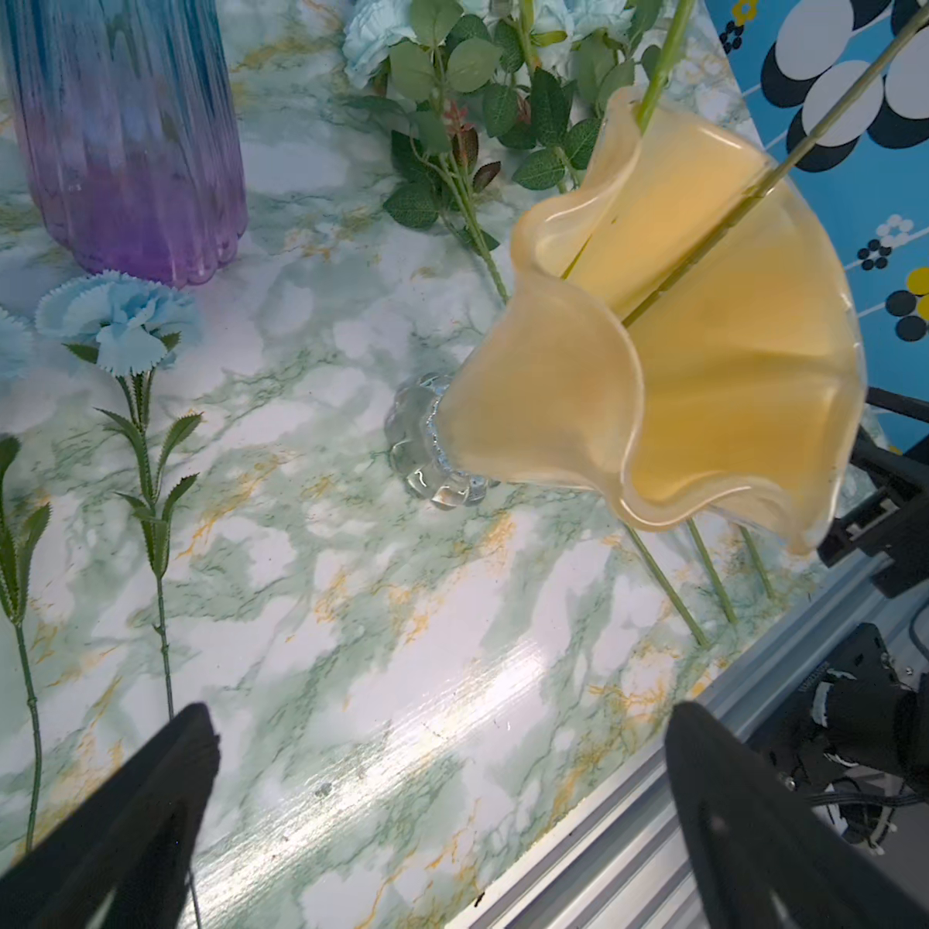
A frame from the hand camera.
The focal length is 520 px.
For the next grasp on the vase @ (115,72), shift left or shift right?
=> left
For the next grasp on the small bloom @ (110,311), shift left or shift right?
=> left
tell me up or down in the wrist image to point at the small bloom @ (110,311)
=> up
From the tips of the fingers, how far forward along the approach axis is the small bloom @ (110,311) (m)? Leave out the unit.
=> 0.190
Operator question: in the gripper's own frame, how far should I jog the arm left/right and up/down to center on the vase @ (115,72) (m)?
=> left by 0.129 / up by 0.116
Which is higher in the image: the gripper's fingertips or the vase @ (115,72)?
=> the vase @ (115,72)
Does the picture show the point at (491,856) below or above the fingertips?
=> below
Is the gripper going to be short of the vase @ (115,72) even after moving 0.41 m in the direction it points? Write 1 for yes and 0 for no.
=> 0
